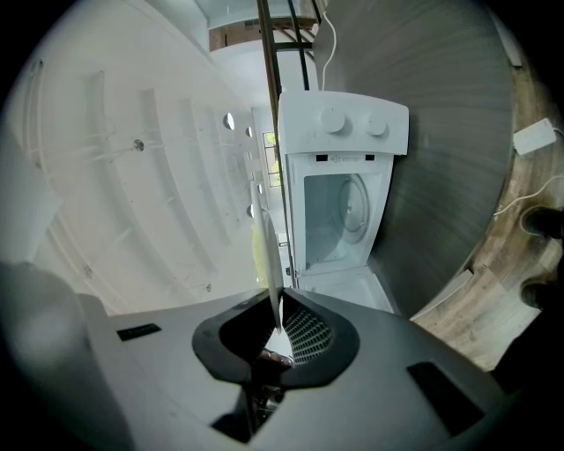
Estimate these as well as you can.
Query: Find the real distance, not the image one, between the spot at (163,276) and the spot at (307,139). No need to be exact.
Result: Roughly 3.6 meters.
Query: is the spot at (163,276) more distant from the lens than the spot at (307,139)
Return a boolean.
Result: True
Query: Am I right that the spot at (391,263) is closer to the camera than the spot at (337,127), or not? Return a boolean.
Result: False
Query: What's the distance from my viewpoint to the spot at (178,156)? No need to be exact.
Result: Roughly 3.0 meters.
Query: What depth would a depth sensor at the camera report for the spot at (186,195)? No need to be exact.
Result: Roughly 3.4 meters.
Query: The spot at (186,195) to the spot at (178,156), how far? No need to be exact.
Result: Roughly 1.2 meters.
